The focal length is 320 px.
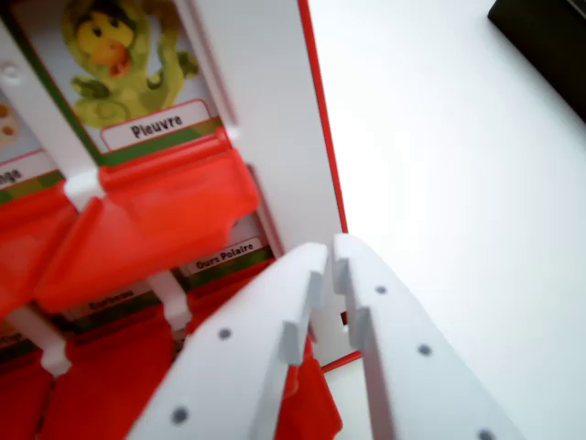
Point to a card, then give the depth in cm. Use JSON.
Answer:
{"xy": [119, 63], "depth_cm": 5.7}

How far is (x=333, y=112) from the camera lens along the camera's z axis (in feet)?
0.499

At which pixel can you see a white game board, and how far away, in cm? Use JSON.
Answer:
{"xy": [274, 110], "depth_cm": 6.1}

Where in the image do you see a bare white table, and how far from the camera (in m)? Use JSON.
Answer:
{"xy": [457, 202], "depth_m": 0.141}

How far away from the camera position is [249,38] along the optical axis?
0.176ft

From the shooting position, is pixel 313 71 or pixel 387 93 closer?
pixel 313 71

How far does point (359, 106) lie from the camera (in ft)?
0.502

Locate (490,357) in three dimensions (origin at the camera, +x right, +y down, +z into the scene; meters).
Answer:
(0.077, 0.058, 0.126)

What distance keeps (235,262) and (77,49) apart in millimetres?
59

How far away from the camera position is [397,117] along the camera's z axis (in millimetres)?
152

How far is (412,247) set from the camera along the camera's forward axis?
0.448 ft

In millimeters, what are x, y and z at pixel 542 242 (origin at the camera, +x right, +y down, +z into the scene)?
(106, 14, 137)

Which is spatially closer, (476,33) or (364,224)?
(364,224)

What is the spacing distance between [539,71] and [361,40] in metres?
0.089

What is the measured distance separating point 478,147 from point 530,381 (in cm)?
10.0

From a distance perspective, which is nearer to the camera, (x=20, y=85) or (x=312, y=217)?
(x=20, y=85)

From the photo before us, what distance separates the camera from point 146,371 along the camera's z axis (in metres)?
0.072

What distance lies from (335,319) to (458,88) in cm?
12.7

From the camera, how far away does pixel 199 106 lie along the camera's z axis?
0.214 feet

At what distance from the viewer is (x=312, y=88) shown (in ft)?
0.200
